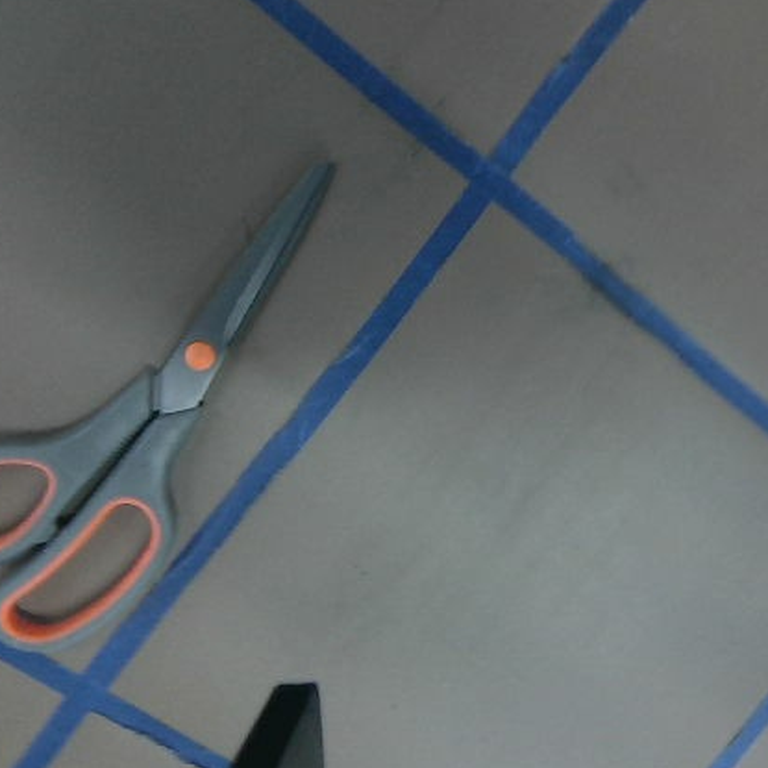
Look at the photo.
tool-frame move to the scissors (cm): left by 15, up by 2 and forward by 14
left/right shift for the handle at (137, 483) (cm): left by 14
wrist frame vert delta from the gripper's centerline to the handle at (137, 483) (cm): up by 1
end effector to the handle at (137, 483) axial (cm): 14
